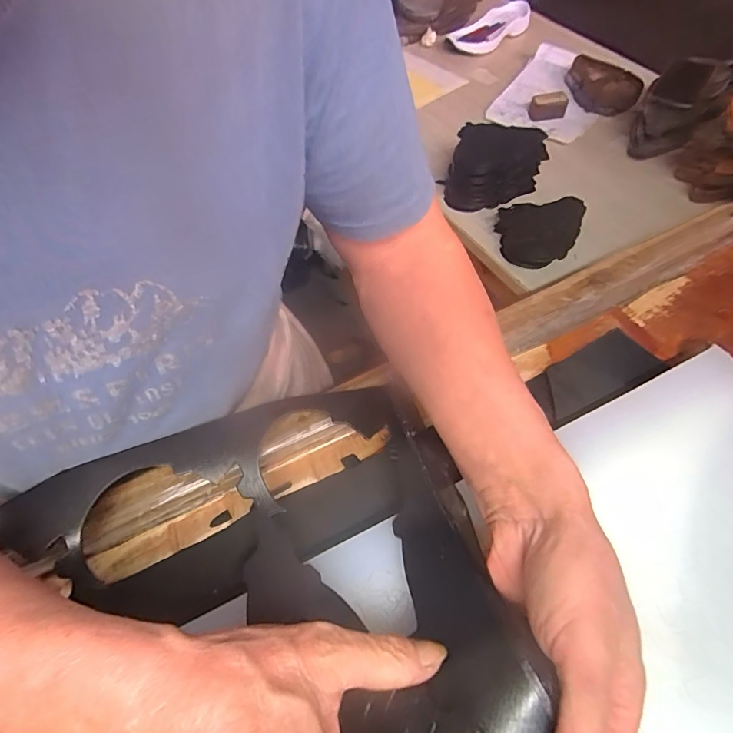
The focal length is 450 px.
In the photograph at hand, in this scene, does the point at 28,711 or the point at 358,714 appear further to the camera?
the point at 358,714

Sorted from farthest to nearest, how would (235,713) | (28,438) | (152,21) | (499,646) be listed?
(28,438) → (499,646) → (235,713) → (152,21)

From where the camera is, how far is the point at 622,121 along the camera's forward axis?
0.903 meters

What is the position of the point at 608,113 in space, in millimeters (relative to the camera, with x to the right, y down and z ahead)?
(490, -512, 903)

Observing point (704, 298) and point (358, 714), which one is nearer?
point (358, 714)

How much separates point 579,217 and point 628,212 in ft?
0.411

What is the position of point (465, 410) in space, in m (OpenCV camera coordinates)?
(0.062, 0.028, 0.279)

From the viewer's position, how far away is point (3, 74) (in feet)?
0.433

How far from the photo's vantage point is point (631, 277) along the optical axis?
1.362ft

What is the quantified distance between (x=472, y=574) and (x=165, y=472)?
0.233 metres

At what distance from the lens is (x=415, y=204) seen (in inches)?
11.70

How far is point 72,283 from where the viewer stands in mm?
186

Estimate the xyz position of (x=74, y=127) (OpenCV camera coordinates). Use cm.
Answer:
(-10.1, -8.3, 15.5)

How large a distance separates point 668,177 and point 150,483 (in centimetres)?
95.8

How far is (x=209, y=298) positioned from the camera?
24.8 cm

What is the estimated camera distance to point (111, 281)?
19.6cm

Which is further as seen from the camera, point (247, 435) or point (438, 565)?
point (247, 435)

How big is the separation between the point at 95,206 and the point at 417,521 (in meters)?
0.245

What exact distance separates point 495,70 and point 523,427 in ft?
3.606

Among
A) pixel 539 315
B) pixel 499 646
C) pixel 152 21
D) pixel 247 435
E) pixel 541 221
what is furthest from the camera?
pixel 541 221

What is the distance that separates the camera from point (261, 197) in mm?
234

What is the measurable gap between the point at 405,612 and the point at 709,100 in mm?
1050

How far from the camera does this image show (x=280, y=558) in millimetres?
292
